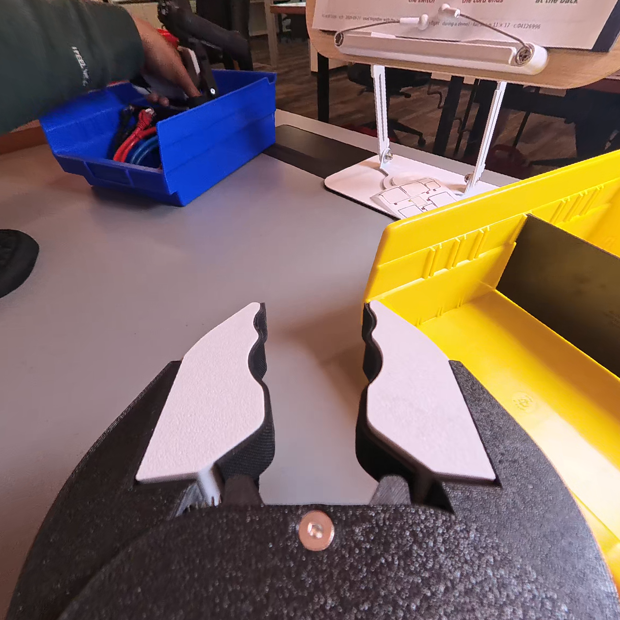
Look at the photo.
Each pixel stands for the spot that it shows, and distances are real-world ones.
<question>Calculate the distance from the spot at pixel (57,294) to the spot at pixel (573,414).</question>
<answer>457 mm.</answer>
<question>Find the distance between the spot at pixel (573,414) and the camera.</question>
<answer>194 mm.</answer>
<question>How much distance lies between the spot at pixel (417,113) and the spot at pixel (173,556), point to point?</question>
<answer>3904 mm.</answer>
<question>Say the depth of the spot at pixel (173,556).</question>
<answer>45 mm.</answer>
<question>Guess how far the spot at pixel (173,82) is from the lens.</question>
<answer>447 mm.</answer>
